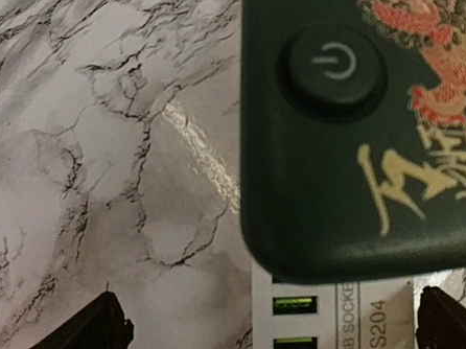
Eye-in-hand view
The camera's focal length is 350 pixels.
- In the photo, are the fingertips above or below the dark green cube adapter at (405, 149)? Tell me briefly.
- In the photo, the fingertips are below the dark green cube adapter at (405, 149).
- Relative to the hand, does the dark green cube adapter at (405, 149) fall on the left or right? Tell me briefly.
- For the dark green cube adapter at (405, 149), it's right.
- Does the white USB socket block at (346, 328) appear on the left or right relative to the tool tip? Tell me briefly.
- Right, as far as I can tell.
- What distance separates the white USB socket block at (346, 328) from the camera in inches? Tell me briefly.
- The camera is 3.5 inches from the white USB socket block at (346, 328).
